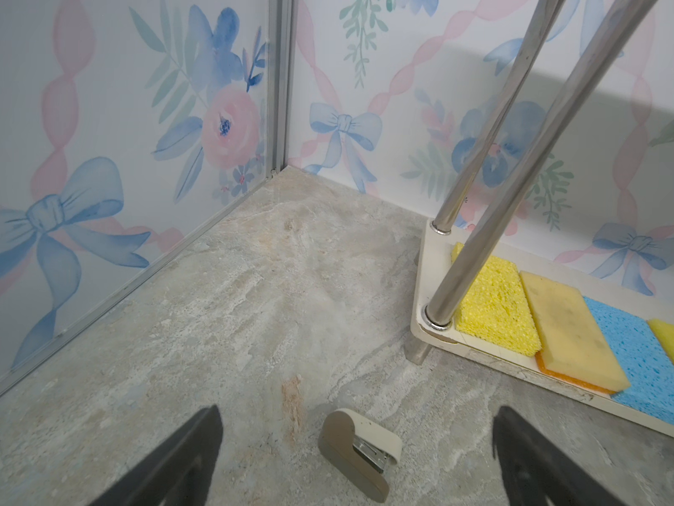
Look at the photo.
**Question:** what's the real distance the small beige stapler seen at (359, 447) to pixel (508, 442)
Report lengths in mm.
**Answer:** approximately 166 mm

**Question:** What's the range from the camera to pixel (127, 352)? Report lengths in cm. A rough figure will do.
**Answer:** approximately 27 cm

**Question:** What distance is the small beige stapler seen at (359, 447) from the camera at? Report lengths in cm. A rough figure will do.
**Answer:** approximately 22 cm

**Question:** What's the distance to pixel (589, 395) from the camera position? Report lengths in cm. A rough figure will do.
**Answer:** approximately 24 cm

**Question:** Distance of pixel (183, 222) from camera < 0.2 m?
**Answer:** no

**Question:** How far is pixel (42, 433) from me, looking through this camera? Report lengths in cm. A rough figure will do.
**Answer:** approximately 22 cm

